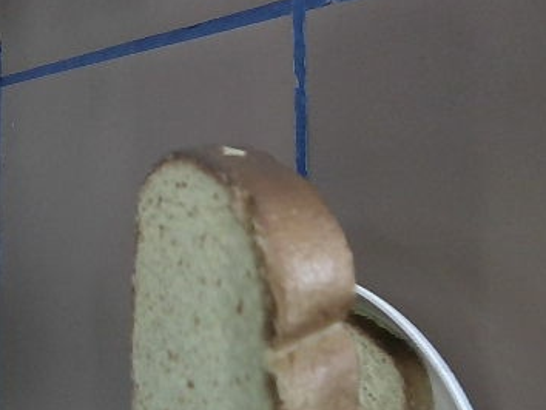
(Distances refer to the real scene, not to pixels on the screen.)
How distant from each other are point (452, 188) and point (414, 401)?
9.7cm

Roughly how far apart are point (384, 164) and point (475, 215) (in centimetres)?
5.4

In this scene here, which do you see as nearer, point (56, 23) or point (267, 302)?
point (267, 302)

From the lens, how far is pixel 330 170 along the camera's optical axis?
0.39m

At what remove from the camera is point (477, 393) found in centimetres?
33.2

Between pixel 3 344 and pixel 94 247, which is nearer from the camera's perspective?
pixel 94 247

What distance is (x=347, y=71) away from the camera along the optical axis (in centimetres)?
37.5

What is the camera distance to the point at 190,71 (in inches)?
18.39

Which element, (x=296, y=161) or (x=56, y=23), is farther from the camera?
(x=56, y=23)

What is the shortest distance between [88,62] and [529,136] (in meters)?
0.37

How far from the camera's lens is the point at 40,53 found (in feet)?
2.02

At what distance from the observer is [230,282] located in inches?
6.25

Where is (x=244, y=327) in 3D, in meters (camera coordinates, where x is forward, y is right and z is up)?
(0.155, -0.006, -0.026)

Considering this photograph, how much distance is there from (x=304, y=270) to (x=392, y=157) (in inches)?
8.41

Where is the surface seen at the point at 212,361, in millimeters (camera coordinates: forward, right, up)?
(164, -14, -35)

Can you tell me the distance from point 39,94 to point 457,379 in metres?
0.44

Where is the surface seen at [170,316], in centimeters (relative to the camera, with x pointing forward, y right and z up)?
(17.6, -2.5, -2.7)

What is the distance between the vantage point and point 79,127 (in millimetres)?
570

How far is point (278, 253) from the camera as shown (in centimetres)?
15.2

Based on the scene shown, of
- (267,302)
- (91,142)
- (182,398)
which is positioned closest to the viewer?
(267,302)

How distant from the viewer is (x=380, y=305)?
0.33 metres

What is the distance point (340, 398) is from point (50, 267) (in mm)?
496

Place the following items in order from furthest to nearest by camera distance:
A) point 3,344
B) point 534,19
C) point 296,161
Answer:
point 3,344 > point 296,161 > point 534,19
